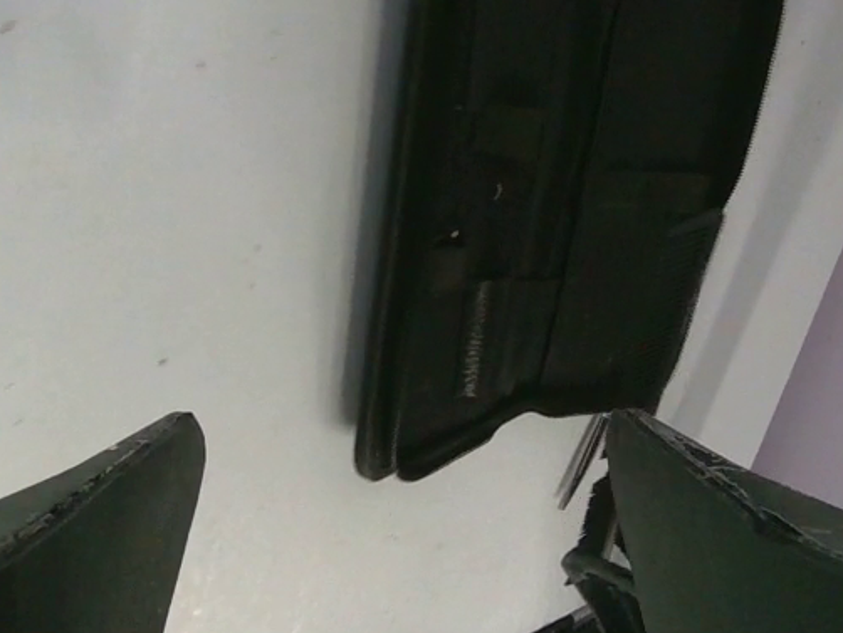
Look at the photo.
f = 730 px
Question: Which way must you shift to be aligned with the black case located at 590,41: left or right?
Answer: Right, that's it.

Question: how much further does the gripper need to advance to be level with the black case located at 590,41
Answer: It's 193 millimetres.

